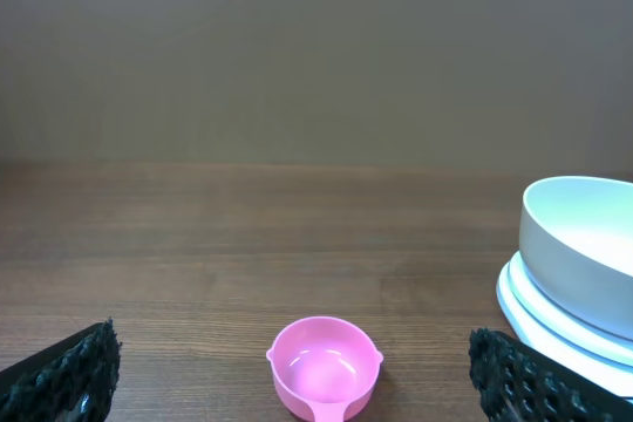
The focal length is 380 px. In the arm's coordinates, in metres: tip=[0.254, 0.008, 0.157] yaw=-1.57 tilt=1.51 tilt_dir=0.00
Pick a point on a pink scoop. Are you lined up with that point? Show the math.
Pink scoop: pixel (325, 358)
Going straight down, the gripper lands: below the image
Offset right in the image ≈ 0.019 m
Offset up in the image ≈ 0.130 m
Image right, in the arm's axes = (cos(yaw), sin(yaw)) = (cos(-1.57), sin(-1.57)) = (0.001, -1.000)
Image up, in the arm's axes = (-sin(yaw), cos(yaw)) = (1.000, 0.001)
Move = offset right · image right + offset up · image up = 0.019 · (0.001, -1.000) + 0.130 · (1.000, 0.001) = (0.130, -0.019) m
New position = tip + move = (0.254, 0.008) + (0.130, -0.019) = (0.384, -0.011) m
Distance to move = √(0.130² + (-0.019)²) = 0.131 m
Lined up (within 0.02 m)? 0.131 ≥ 0.02, so no
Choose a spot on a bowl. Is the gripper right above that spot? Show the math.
Bowl: pixel (599, 223)
Going straight down, the gripper lands: below the image
Offset right in the image ≈ 0.281 m
Offset up in the image ≈ 0.240 m
Image right, in the arm's axes = (cos(yaw), sin(yaw)) = (cos(-1.57), sin(-1.57)) = (0.001, -1.000)
Image up, in the arm's axes = (-sin(yaw), cos(yaw)) = (1.000, 0.001)
Move = offset right · image right + offset up · image up = 0.281 · (0.001, -1.000) + 0.240 · (1.000, 0.001) = (0.240, -0.281) m
New position = tip + move = (0.254, 0.008) + (0.240, -0.281) = (0.494, -0.273) m
Distance to move = √(0.240² + (-0.281)²) = 0.370 m
Lined up (within 0.02 m)? 0.370 ≥ 0.02, so no
